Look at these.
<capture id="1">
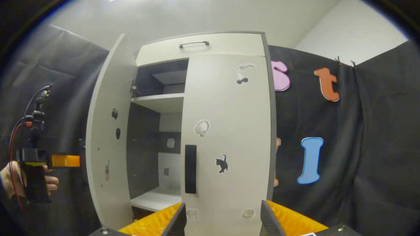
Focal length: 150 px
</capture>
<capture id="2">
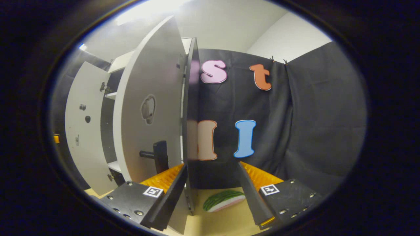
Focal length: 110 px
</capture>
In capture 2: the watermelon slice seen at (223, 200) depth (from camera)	483mm
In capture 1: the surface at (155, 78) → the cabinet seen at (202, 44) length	293mm
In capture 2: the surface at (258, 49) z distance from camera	1252mm
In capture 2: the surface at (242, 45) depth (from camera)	1502mm
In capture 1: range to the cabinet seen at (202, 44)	519mm
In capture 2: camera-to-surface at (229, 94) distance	708mm
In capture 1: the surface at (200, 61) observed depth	478mm
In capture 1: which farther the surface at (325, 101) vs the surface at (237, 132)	the surface at (325, 101)
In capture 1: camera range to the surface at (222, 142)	406mm
